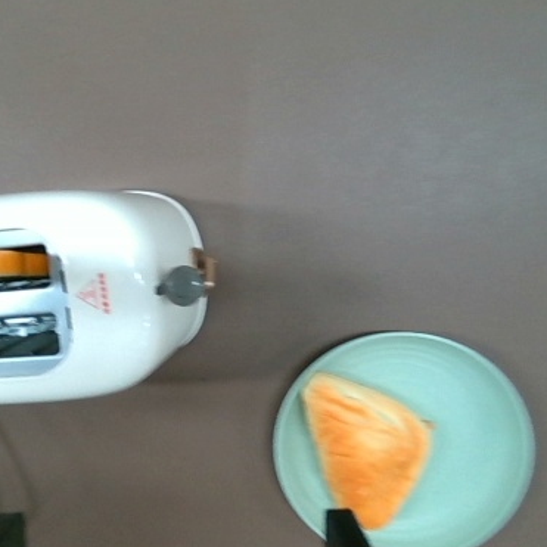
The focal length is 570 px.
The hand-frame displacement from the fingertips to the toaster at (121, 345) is five centimetres left, one centimetre up and nineteen centimetres forward.
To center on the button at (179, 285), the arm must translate left.
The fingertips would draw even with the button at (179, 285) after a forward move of nineteen centimetres.
